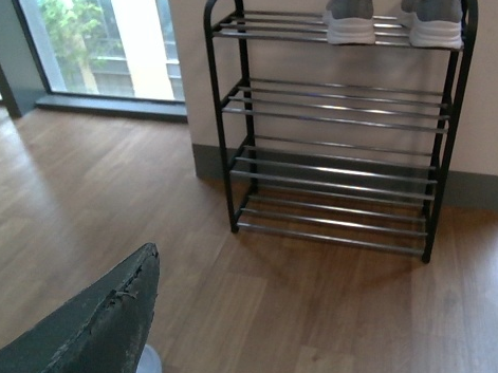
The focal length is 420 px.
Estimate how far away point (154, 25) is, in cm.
154.9
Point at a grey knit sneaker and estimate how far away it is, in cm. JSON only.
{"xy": [349, 11], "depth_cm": 63.9}
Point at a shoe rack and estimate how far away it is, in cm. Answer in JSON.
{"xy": [337, 201], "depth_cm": 112.0}
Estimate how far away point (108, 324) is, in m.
0.076
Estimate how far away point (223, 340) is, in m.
0.756
